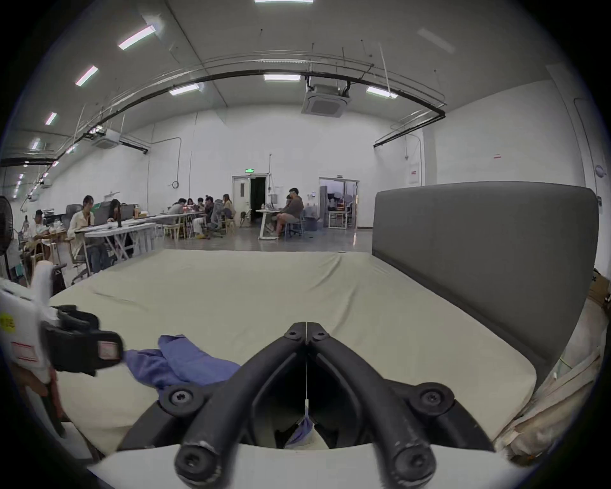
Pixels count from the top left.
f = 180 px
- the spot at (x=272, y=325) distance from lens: 20.1 inches
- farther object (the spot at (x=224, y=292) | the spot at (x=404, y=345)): the spot at (x=224, y=292)
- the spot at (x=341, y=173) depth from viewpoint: 275.3 inches
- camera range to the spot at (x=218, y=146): 243.3 inches
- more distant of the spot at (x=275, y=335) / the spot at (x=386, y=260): the spot at (x=386, y=260)
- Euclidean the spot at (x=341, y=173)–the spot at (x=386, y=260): 260.3 inches
